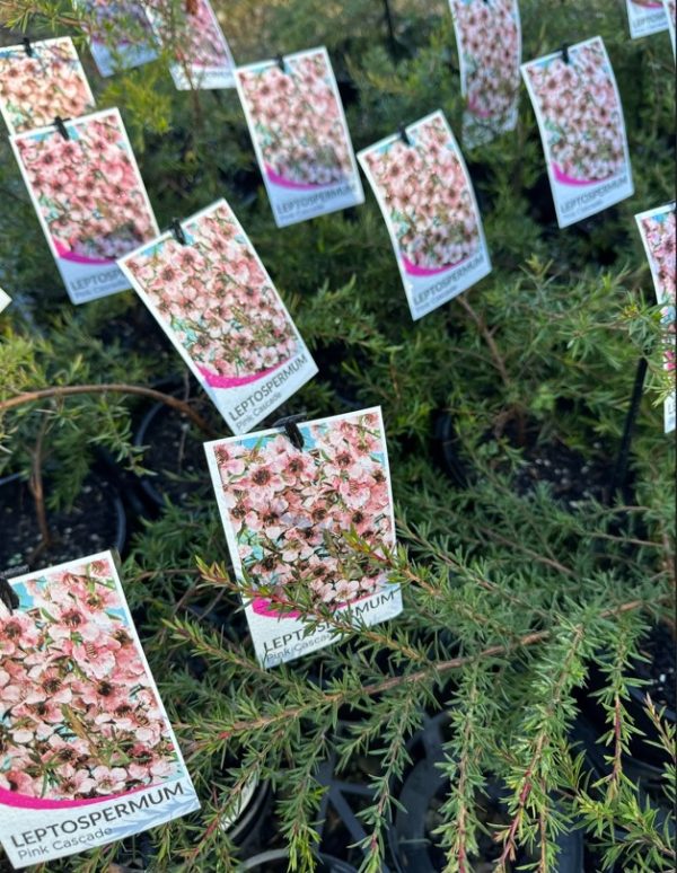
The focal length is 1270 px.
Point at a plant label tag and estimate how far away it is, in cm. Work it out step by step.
Position in the image: (308, 529)
Edge pixels: (306, 653), (308, 423)
Apparent span = sqrt((308 - 306)^2 + (653 - 423)^2) = 230 px
Real span ≈ 12.0 cm
Depth = focal length * real span / apparent span = 1270 * 12.0 / 230 = 66.3 cm
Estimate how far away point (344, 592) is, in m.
0.676
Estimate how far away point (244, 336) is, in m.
0.753
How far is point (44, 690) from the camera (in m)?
0.609
